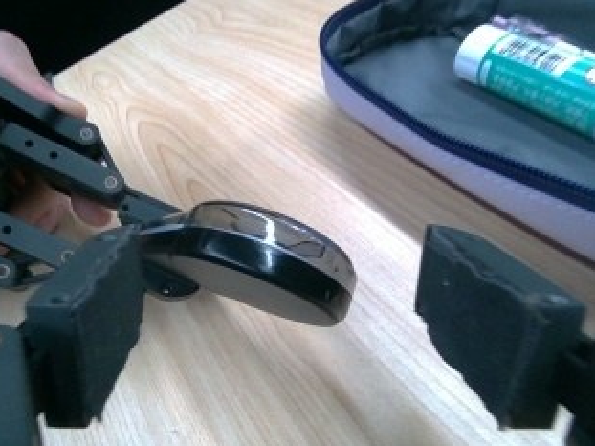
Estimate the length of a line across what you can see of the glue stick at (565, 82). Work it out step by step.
Real size ≈ 2.9 cm
Endpoints: (549, 118), (581, 48)
Size in pixels = √((581 - 549)² + (118 - 48)²) = 77 px
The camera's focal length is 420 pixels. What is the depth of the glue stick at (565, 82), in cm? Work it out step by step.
Depth = focal length × real size / size in pixels = 420 × 2.9 / 77 = 15.8 cm
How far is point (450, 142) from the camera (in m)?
0.138
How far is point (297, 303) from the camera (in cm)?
9.8
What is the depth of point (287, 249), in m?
0.093
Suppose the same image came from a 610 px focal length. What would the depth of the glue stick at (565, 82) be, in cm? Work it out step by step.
Depth = focal length × real size / size in pixels = 610 × 2.9 / 77 = 23.0 cm
